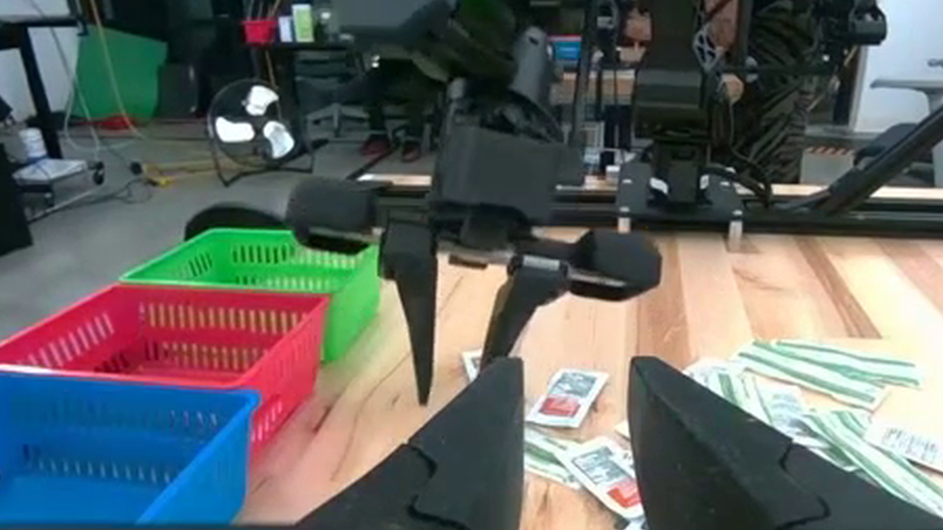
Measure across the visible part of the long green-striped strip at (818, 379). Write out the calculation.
Real span ≈ 8.6 cm
Opposite edges: (741, 352), (881, 401)
Span in pixels = √((881 - 741)² + (401 - 352)²) = 148 px
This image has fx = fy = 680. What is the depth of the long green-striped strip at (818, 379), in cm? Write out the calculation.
Depth = focal length × real span / span in pixels = 680 × 8.6 / 148 = 39.5 cm
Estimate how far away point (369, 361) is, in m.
0.450
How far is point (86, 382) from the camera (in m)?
0.321
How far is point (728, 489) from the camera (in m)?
0.069
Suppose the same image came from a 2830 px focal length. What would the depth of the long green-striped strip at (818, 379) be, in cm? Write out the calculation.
Depth = focal length × real span / span in pixels = 2830 × 8.6 / 148 = 164.4 cm
